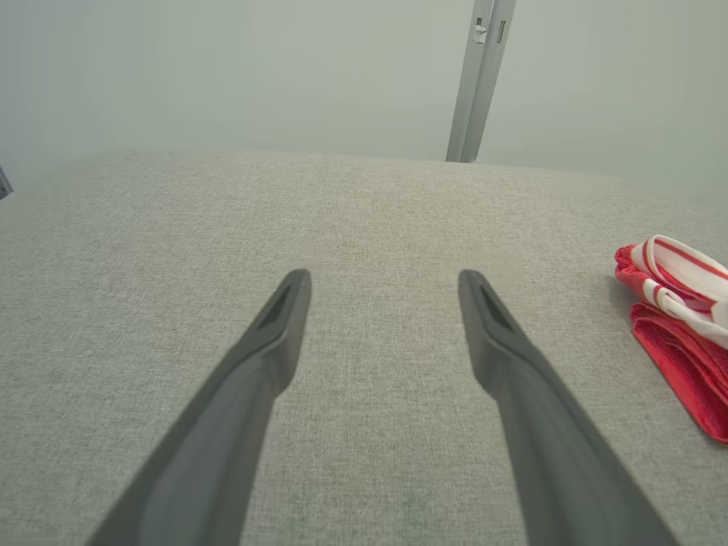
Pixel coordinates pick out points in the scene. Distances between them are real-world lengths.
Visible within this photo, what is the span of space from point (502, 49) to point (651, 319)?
21.90 inches

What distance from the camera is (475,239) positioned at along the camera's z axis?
29.8 centimetres

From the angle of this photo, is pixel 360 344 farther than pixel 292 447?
Yes

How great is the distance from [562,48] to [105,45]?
0.752 m

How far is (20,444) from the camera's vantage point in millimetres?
168

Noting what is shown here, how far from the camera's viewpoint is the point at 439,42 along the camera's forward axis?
59.8 cm

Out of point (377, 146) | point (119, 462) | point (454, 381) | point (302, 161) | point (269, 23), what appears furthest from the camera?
point (377, 146)

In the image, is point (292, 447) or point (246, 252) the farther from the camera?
point (246, 252)

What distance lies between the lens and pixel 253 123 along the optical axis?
0.675 metres

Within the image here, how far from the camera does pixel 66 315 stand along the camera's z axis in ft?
0.730

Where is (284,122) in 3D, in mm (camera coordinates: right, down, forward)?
(-145, -277, 678)

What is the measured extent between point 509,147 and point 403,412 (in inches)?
26.72

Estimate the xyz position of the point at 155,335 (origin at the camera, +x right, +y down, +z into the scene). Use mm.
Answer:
(-118, 36, 214)

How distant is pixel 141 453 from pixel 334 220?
0.203 meters

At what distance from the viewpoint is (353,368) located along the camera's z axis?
0.204 meters

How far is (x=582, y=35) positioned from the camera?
23.08 inches

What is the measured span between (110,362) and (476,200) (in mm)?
307

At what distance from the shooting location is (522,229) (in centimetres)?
31.3

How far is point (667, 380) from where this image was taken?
20.7cm

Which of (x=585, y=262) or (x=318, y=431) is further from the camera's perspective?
(x=585, y=262)

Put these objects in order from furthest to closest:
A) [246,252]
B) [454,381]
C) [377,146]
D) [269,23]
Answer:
1. [377,146]
2. [269,23]
3. [246,252]
4. [454,381]

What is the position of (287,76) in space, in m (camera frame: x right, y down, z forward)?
(-0.129, -0.336, 0.623)

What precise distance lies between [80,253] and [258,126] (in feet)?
1.602
